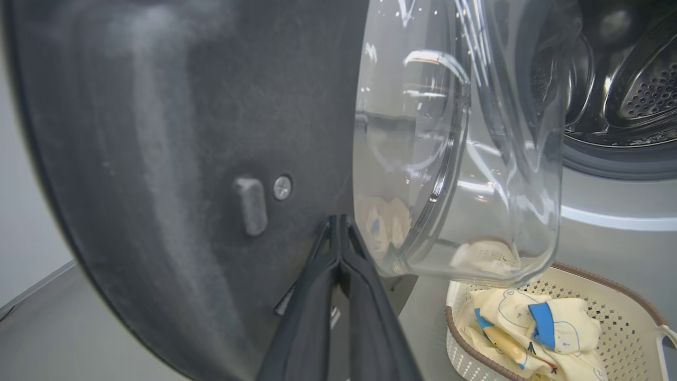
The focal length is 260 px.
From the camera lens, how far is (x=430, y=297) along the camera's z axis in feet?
1.865

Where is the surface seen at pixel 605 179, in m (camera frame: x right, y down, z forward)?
(0.401, -0.008, 0.373)

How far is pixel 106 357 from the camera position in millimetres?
397

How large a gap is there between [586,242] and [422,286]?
0.310 metres

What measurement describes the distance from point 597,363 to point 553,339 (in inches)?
2.76

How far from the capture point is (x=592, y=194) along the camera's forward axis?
15.41 inches

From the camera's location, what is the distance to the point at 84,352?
395 millimetres

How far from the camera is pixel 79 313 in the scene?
447mm

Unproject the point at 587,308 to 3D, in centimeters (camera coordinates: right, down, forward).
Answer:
(41.1, 20.4, 40.8)

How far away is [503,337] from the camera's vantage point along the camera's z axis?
0.417m

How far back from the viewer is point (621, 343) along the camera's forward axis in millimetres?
376

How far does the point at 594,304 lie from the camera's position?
1.359 feet

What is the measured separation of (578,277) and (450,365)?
266 millimetres

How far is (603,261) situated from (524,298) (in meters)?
0.145

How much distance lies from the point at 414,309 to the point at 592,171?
0.399 m

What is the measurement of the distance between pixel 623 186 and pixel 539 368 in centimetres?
29.8

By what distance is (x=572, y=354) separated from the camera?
36.7 centimetres

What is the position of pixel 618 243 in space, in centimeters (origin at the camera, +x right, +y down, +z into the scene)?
(43.7, 9.1, 38.4)
